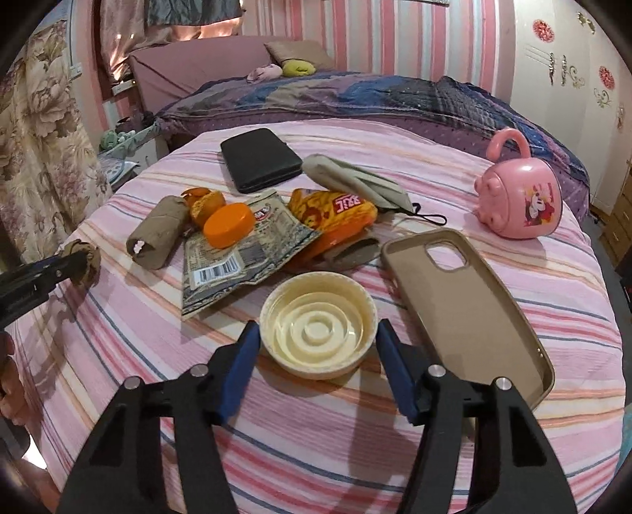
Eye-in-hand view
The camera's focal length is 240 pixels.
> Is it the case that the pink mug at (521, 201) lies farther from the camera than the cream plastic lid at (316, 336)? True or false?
True
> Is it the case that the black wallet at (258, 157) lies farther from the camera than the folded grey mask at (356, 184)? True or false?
True
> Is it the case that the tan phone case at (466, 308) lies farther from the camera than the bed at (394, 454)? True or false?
True
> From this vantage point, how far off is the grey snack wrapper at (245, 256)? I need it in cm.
About 15.3 cm.
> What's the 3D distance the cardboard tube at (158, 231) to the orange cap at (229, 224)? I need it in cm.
~6.3 cm
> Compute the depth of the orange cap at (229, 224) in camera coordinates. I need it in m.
The depth is 0.162 m.
